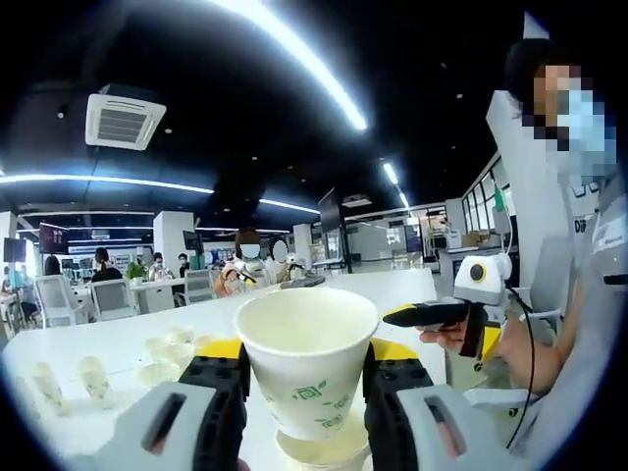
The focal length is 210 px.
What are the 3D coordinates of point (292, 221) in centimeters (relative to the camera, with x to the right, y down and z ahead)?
(-54.7, -71.9, 586.0)

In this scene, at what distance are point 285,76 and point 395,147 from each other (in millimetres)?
2400

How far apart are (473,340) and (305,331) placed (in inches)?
9.96

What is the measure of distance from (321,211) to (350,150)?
1.745m

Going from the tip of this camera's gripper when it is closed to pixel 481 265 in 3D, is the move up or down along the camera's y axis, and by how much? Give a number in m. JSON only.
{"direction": "up", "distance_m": 0.025}

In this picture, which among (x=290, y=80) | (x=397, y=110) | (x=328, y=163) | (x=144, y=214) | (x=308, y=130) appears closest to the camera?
(x=290, y=80)

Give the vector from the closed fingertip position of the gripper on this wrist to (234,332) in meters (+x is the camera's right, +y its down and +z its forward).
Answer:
(-0.249, 0.225, 0.470)

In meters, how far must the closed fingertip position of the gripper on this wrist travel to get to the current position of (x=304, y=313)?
0.010

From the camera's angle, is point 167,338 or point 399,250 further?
point 399,250

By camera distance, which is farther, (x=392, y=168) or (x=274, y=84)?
(x=392, y=168)

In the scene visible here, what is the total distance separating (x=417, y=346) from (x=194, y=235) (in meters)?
4.014

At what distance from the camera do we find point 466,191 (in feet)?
17.912

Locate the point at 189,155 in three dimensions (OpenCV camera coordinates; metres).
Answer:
(-1.850, -1.378, 2.521)

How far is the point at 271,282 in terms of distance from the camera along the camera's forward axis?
5.854 feet

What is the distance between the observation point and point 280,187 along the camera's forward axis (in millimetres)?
4571

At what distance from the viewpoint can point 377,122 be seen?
2.458m

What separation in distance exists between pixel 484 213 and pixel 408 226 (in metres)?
2.455

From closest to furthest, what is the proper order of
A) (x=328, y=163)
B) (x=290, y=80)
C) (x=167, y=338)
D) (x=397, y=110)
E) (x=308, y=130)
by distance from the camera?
(x=167, y=338) → (x=290, y=80) → (x=397, y=110) → (x=308, y=130) → (x=328, y=163)

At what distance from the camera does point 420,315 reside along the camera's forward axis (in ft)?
0.738

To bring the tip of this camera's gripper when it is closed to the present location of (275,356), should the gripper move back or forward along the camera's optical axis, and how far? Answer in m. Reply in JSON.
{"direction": "back", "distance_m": 0.053}

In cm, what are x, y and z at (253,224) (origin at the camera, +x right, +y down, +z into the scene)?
(-166.1, -63.5, 571.6)

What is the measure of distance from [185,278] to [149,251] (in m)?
4.510

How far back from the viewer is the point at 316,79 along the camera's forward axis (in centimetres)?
164.7

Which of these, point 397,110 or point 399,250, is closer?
point 397,110

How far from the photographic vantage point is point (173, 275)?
3.326 m

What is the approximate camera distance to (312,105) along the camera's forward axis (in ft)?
6.785

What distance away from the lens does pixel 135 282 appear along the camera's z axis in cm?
220.2
